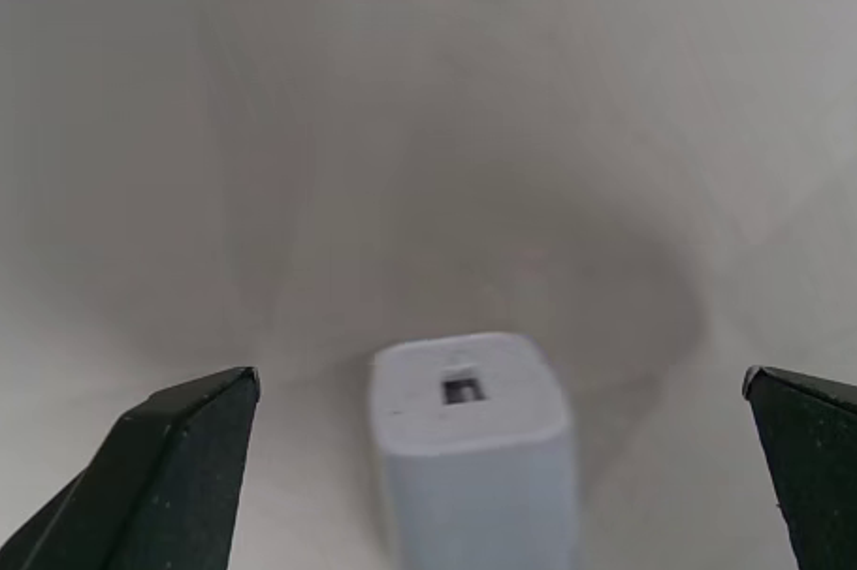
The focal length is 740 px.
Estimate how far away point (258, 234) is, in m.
0.101
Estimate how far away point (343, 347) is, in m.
0.108
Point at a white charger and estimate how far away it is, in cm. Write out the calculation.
Pixel: (477, 505)
Edges: (396, 569), (578, 539)
Size in pixels = sqrt((578 - 396)^2 + (569 - 539)^2) = 184 px
Actual size ≈ 2.3 cm
Depth = focal length * actual size / size in pixels = 740 * 2.3 / 184 = 9.2 cm
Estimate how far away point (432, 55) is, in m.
0.094
